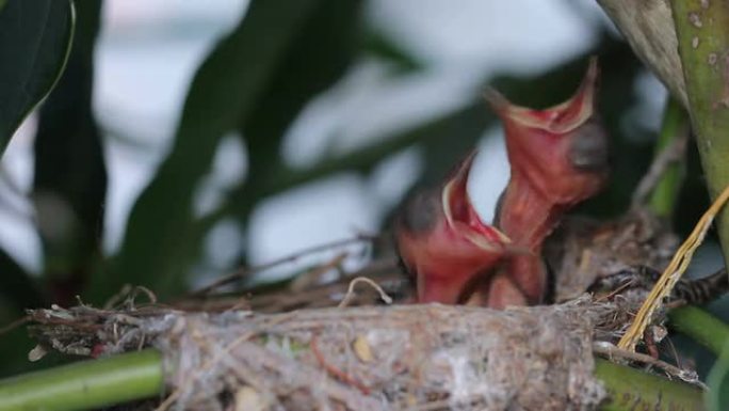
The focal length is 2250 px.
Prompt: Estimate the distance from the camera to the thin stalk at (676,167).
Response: The distance from the camera to the thin stalk at (676,167) is 42.9cm.

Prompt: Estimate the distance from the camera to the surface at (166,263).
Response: The distance from the camera to the surface at (166,263) is 47.5cm.

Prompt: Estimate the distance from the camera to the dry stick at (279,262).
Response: The distance from the camera to the dry stick at (279,262) is 44.8cm.

